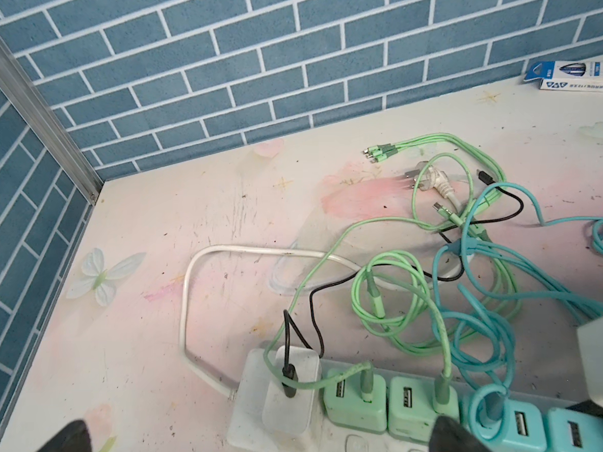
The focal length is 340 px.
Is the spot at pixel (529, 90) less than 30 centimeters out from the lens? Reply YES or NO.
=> NO
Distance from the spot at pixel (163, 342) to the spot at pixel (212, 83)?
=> 38.8 centimeters
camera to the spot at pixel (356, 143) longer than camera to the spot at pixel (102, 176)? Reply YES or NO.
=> NO
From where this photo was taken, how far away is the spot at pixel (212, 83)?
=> 55.2 centimeters
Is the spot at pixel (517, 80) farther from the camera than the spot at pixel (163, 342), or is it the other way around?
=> the spot at pixel (517, 80)
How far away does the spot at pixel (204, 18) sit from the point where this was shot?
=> 48.7 centimeters
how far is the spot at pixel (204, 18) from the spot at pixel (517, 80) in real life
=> 47.5 centimeters
